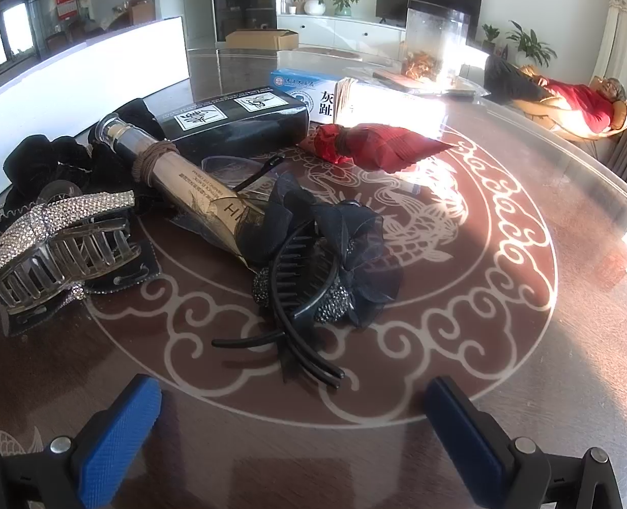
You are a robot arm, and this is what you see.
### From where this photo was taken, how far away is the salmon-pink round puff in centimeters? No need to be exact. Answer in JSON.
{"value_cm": null}

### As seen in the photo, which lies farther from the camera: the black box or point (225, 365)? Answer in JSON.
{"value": "black box"}

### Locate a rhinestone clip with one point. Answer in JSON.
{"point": [57, 239]}

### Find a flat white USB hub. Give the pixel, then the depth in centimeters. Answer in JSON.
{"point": null, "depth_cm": null}

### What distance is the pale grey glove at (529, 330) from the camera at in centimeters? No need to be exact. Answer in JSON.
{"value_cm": null}

